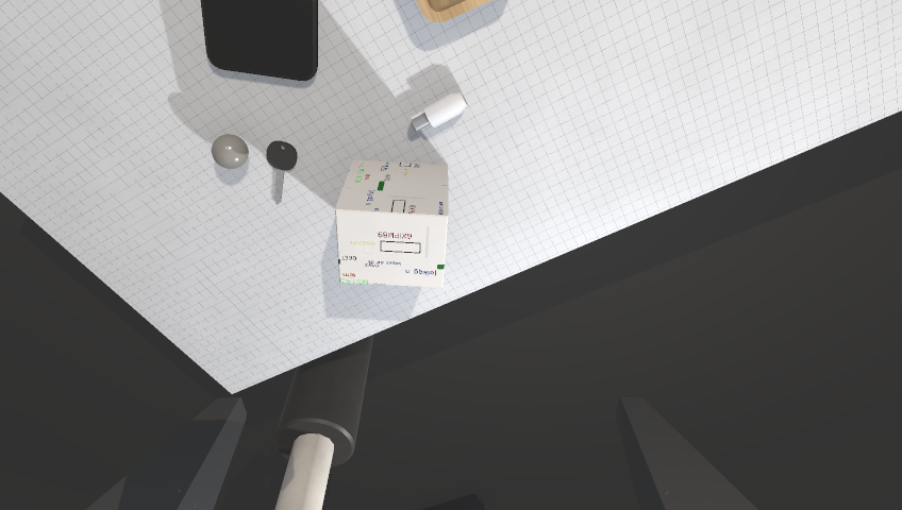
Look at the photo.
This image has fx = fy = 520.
I need to move sideways to line up with the ball at (x=230, y=151), and the move is 16.1 cm to the left.
I need to move sideways to line up with the key at (x=281, y=163), and the move is 13.3 cm to the left.
I need to move sideways to line up with the box at (x=393, y=224), and the move is 3.6 cm to the left.
I need to move sideways to line up with the surface at (x=123, y=247), and the move is 28.6 cm to the left.
